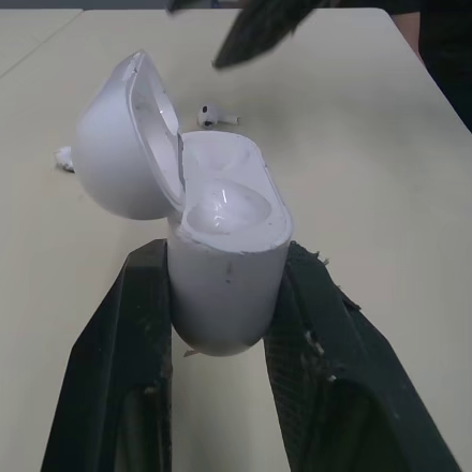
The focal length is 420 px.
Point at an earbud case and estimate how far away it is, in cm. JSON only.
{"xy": [206, 181], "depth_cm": 7.2}
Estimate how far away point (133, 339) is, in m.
0.061
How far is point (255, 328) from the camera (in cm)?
7.4
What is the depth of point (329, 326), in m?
0.064
